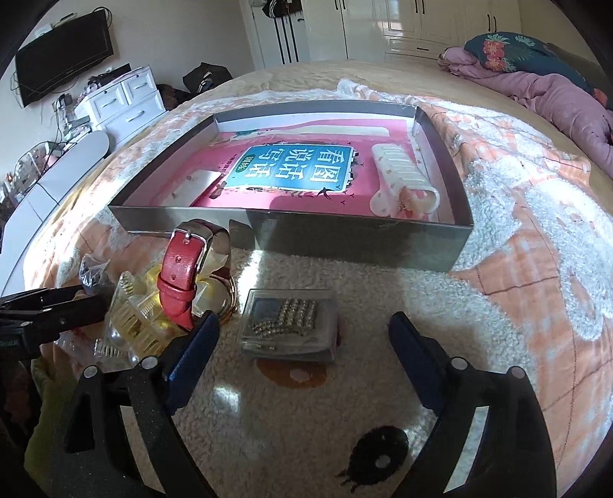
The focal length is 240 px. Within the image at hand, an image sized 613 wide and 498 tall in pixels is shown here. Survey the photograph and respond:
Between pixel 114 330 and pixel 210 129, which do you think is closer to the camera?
pixel 114 330

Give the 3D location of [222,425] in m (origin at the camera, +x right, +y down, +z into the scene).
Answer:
(-0.040, 0.085, 0.086)

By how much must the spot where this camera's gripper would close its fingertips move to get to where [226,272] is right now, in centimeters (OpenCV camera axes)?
(-4.8, -2.4, 0.6)

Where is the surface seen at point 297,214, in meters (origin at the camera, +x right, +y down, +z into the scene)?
(-0.004, -0.019, 0.122)

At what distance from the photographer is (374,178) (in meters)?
0.194

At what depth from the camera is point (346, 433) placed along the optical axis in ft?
0.263

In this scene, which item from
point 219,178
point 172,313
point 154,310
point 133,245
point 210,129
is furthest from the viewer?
point 210,129

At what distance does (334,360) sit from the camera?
0.106m

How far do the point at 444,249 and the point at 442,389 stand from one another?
0.260 feet

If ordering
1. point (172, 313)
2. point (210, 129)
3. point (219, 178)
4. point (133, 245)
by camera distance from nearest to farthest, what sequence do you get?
point (172, 313) < point (133, 245) < point (219, 178) < point (210, 129)

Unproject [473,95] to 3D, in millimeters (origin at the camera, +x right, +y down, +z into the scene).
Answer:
(558, -516, 489)

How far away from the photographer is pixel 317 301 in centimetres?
11.2

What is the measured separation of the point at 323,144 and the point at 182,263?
0.707 ft

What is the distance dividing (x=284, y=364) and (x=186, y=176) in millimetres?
244

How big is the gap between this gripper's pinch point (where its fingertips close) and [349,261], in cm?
4.3

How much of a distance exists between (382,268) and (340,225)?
0.041 m

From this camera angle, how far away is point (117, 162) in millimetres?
382

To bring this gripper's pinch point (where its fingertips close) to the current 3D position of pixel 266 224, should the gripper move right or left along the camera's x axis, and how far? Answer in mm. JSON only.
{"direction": "left", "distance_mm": 23}

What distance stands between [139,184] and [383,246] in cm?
25.9

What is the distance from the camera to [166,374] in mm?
63

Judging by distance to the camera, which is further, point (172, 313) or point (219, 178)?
point (219, 178)

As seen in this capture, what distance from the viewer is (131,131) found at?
3.486ft

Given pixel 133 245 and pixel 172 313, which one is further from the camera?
pixel 133 245

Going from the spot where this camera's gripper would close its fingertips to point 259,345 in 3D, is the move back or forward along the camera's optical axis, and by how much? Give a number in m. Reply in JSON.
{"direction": "back", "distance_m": 0.028}

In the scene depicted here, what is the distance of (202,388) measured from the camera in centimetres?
10.1

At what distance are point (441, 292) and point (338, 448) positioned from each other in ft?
0.328

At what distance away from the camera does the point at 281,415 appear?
0.294 feet
